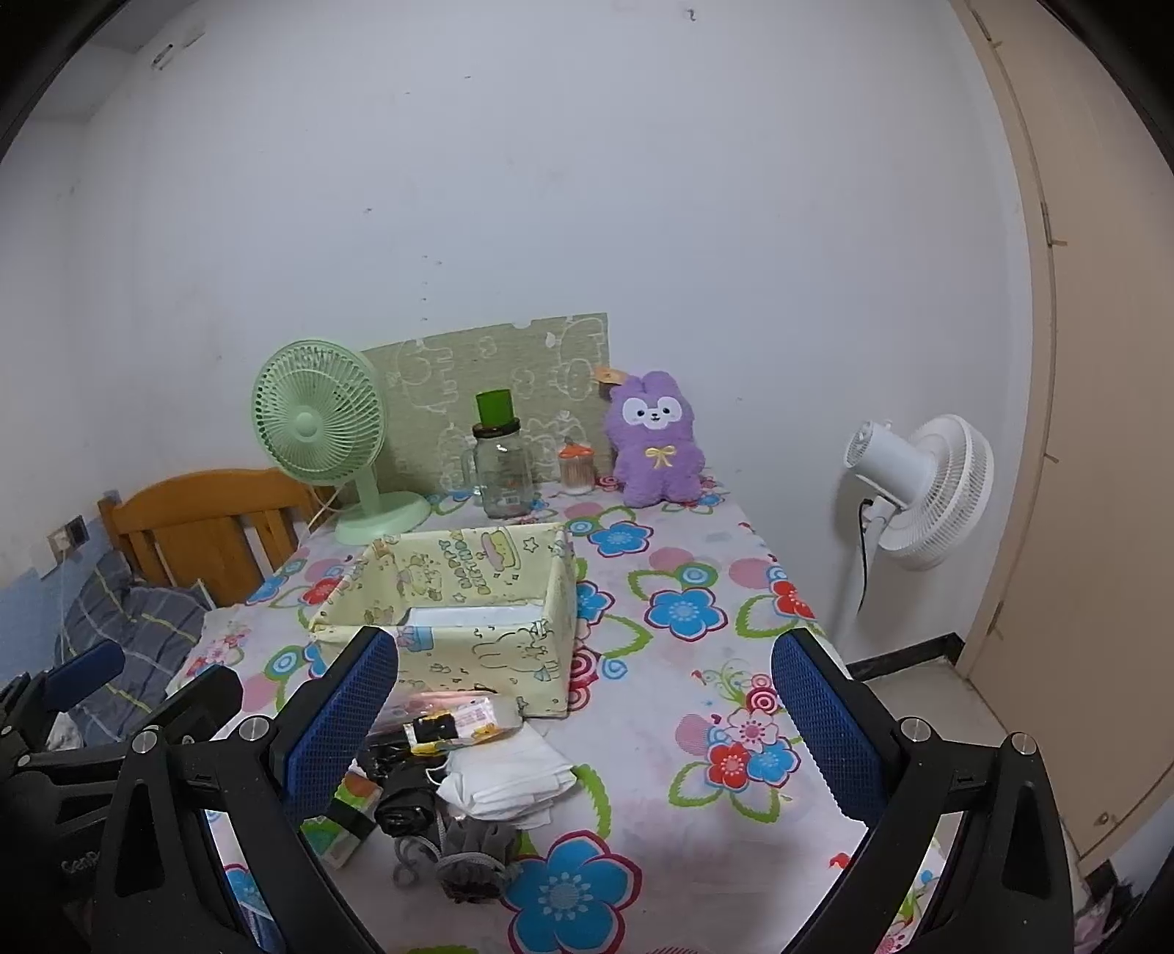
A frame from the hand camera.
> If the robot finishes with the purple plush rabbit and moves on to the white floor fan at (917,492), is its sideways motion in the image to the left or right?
right
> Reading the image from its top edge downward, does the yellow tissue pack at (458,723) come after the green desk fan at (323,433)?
yes
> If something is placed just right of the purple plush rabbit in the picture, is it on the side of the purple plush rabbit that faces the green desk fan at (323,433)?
no
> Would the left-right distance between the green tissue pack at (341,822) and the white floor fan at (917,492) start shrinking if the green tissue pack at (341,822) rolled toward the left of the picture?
no
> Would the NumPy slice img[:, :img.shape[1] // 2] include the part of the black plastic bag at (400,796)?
yes
